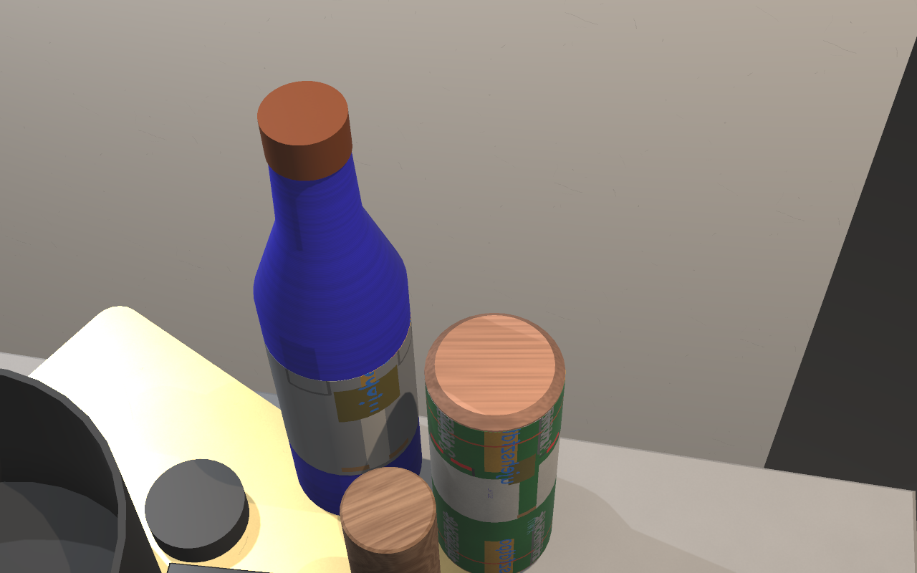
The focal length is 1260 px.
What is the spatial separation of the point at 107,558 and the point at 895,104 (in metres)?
1.371

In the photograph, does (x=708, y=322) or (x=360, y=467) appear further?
(x=708, y=322)

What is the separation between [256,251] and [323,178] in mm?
669

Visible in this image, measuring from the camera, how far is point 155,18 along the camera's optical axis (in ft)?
2.896

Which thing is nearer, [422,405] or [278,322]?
[278,322]

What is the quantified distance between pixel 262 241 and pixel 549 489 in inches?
23.41

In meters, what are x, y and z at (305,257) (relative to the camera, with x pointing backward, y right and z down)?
(-0.451, -0.055, -0.010)

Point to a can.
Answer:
(494,440)

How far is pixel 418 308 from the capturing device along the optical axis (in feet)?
3.609

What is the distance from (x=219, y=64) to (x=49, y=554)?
0.439 metres

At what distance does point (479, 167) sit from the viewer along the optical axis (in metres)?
0.941

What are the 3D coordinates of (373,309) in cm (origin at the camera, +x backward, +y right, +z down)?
(-47.0, -3.2, 0.8)

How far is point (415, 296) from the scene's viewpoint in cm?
108.7

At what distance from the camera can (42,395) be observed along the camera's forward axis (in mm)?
518

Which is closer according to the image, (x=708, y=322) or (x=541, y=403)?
(x=541, y=403)

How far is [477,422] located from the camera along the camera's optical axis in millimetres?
458

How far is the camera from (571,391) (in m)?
1.159

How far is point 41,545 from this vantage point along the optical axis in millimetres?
571

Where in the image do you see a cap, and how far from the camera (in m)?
(197, 510), 0.569 m
